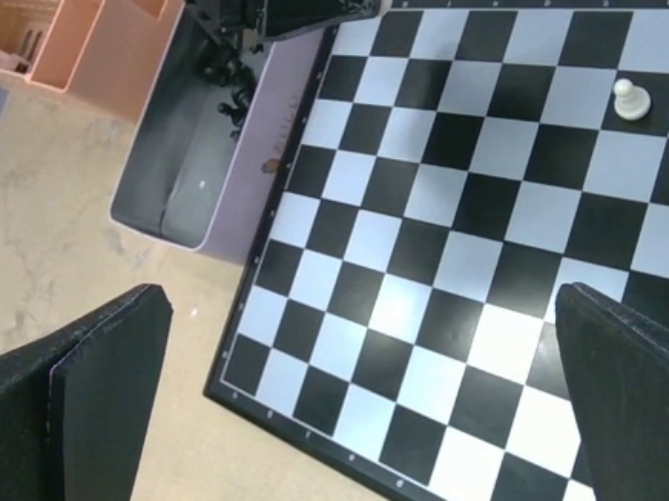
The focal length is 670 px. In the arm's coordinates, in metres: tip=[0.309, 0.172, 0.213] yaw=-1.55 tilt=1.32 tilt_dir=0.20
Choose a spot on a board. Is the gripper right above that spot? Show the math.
Board: pixel (474, 193)
Spot straight below the gripper: (605, 384)
Offset right in the picture ≈ -0.054 m
Offset up in the picture ≈ 0.103 m
Picture right, in the arm's axes = (cos(yaw), sin(yaw)) = (cos(-1.55), sin(-1.55)) = (0.021, -1.000)
Picture up, in the arm's axes = (-sin(yaw), cos(yaw)) = (1.000, 0.021)
Move = offset right × picture right + offset up × picture up = -0.054 × (0.021, -1.000) + 0.103 × (1.000, 0.021) = (0.102, 0.056) m
Goal = tip + move = (0.309, 0.172) + (0.102, 0.056) = (0.411, 0.228) m
Distance to move = √(0.102² + 0.056²) = 0.116 m
Lined up (within 0.02 m)? 0.116 ≥ 0.02, so no
